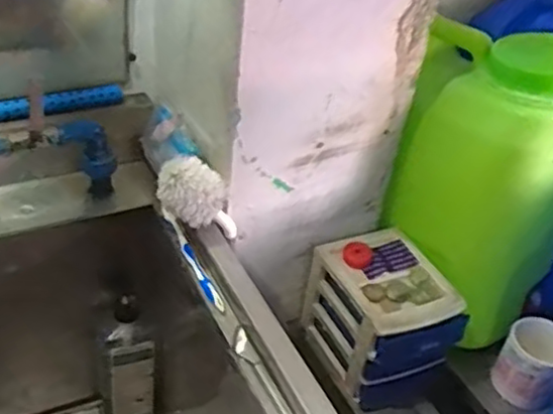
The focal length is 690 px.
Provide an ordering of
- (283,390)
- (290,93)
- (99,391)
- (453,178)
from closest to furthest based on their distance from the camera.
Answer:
(283,390), (290,93), (453,178), (99,391)

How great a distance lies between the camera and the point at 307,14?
0.725m

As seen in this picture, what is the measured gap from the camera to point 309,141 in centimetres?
84.1

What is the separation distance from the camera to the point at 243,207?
851 millimetres

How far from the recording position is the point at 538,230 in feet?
3.054

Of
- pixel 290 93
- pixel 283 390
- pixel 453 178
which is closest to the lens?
pixel 283 390

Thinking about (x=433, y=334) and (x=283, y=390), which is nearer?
(x=283, y=390)

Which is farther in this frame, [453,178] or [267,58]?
[453,178]

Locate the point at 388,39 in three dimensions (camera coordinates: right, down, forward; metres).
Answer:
(0.126, -0.192, 0.800)

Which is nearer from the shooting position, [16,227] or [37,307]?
[16,227]

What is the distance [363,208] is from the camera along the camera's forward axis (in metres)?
0.975

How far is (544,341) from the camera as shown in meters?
0.939

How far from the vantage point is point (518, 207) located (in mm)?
888

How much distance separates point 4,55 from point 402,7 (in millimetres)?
520

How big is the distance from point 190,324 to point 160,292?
0.066 metres

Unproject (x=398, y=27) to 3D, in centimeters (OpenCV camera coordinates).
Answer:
(13.6, -20.4, 79.5)

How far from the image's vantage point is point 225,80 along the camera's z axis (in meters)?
0.750

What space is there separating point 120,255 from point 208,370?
0.230 metres

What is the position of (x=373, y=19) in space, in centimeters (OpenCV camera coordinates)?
(10.6, -20.8, 77.1)

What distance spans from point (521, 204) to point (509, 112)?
0.430 feet

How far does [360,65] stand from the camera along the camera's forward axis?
2.644ft

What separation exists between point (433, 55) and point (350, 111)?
0.783 ft

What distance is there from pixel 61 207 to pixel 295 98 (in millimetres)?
330
